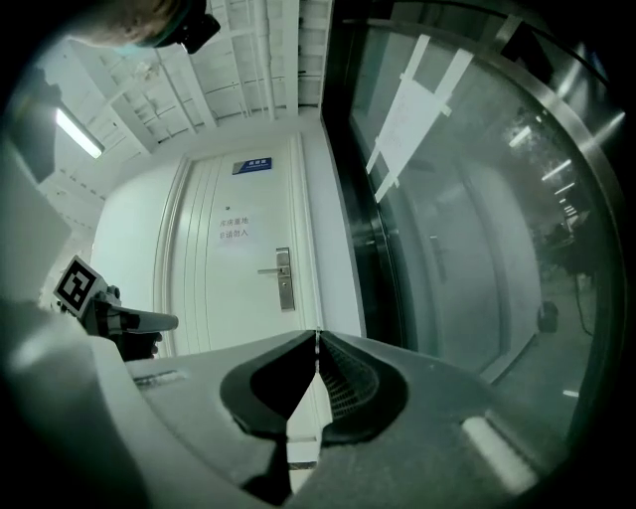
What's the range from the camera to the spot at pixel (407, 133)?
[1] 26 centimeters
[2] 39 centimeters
2

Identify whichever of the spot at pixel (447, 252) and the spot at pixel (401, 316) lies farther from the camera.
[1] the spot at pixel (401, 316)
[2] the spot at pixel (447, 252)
1

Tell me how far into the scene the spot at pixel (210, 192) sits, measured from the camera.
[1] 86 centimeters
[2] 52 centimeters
1

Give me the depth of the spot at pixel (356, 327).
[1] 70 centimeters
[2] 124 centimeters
1

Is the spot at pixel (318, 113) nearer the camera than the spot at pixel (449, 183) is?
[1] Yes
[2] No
2

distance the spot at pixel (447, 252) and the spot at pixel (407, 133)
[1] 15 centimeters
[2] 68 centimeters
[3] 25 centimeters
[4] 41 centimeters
4

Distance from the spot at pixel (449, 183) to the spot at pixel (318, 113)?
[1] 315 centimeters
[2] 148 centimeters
2

